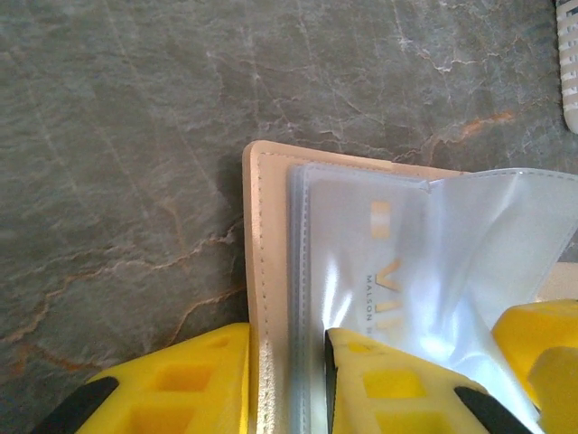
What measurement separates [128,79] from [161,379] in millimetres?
68

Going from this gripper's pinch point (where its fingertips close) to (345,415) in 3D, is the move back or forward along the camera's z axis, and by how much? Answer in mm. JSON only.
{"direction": "back", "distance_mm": 34}

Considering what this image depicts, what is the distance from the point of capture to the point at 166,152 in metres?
0.087

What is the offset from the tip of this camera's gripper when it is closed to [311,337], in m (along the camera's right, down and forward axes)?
(0.006, -0.003, 0.000)

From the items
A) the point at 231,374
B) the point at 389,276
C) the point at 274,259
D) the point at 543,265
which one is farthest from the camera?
the point at 543,265

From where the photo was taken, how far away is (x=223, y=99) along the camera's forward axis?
9.7 centimetres

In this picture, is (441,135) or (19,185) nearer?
(19,185)

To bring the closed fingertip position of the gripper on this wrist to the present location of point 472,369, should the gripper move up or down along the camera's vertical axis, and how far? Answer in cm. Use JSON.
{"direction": "down", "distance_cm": 2.1}

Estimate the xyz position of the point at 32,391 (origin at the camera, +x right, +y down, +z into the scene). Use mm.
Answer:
(-50, 34, 70)

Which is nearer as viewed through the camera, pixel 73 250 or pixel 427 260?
pixel 73 250

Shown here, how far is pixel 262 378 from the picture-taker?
87 mm

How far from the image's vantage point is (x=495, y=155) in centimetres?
17.5

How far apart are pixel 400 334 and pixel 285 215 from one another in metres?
0.058

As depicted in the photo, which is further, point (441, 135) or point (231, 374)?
point (441, 135)

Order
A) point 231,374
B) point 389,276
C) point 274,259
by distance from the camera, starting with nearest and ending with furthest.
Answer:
1. point 231,374
2. point 274,259
3. point 389,276

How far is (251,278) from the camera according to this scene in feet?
0.295

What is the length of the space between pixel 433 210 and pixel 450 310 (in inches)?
1.47

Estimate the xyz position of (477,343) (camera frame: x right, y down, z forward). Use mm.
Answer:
(72, 46, 131)

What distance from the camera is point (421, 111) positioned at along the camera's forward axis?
0.473ft

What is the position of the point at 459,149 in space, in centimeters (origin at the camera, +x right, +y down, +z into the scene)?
(7.8, -3.0, 15.8)

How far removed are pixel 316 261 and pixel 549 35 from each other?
23.7cm

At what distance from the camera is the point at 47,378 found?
0.071m

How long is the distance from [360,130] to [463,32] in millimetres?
92

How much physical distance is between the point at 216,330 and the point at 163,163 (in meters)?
0.044

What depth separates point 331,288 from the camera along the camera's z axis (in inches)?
3.89

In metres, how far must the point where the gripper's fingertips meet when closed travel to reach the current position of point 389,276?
0.041

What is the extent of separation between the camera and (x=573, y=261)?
9.11 inches
